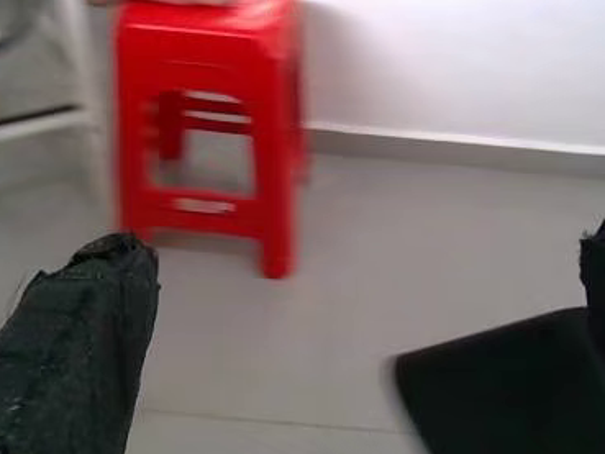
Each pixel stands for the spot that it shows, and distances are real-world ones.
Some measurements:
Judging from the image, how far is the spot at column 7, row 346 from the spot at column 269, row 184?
It's about 0.930 metres.
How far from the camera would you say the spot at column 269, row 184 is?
The spot at column 269, row 184 sits about 0.998 metres away.
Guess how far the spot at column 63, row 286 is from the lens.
About 0.083 metres from the camera.
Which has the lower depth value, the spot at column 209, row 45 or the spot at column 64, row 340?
The spot at column 64, row 340, by the look of it.
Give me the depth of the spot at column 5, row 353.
0.071 metres, roughly.
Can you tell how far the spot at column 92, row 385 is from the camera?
Estimated at 0.076 metres.
